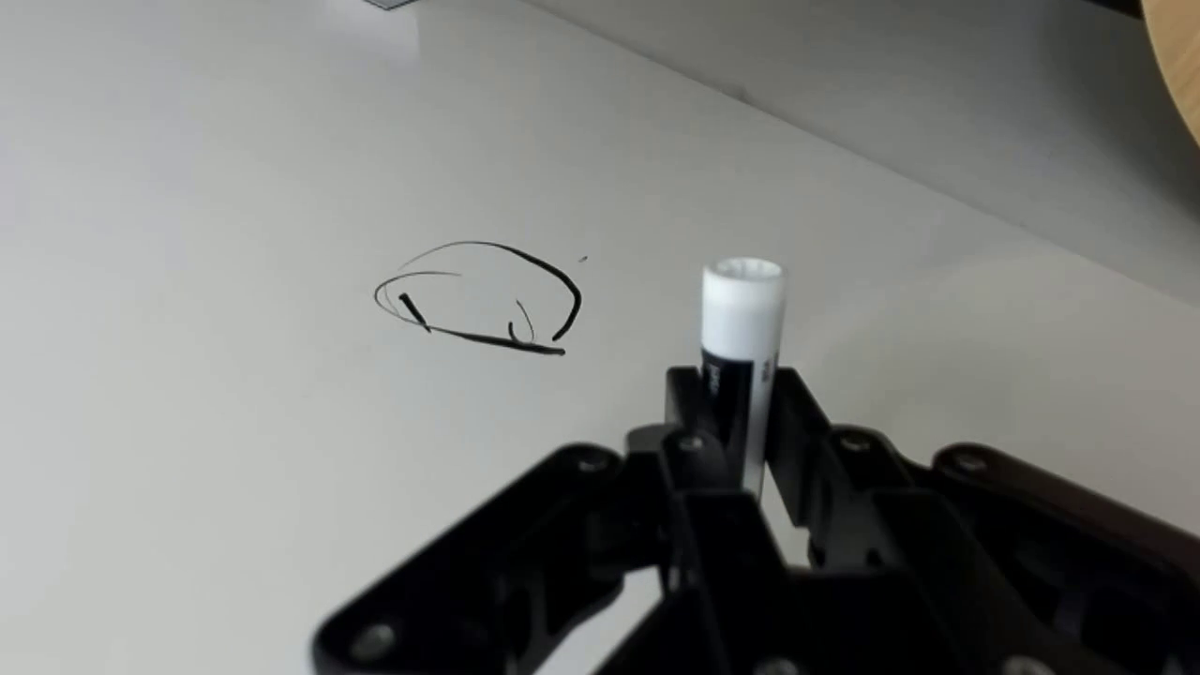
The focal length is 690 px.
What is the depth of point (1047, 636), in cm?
7.4
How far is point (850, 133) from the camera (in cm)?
56.6
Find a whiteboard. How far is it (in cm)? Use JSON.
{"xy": [256, 146], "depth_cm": 40.0}
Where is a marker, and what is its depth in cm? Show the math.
Position in the image: (743, 279)
Edges: (730, 449), (746, 258)
Size in the image = √((746 − 730)² + (449 − 258)²) = 192 px
Real size ≈ 4.3 cm
Distance = focal length × real size / size in the image = 690 × 4.3 / 192 = 15.5 cm
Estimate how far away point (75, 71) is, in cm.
42.5
